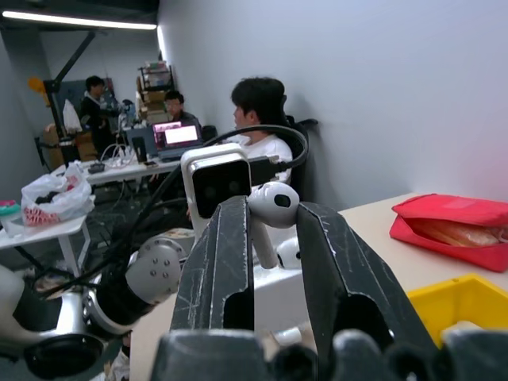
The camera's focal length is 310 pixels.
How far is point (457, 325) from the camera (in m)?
0.393
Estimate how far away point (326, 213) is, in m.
0.083
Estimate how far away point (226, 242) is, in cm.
7.0
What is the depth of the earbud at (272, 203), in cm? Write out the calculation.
Real size ≈ 1.4 cm
Edges: (269, 226), (276, 182)
Size in pixels = √((276 - 269)² + (226 - 182)²) = 45 px
Distance from the camera = focal length × real size / size in pixels = 310 × 1.4 / 45 = 9.6 cm
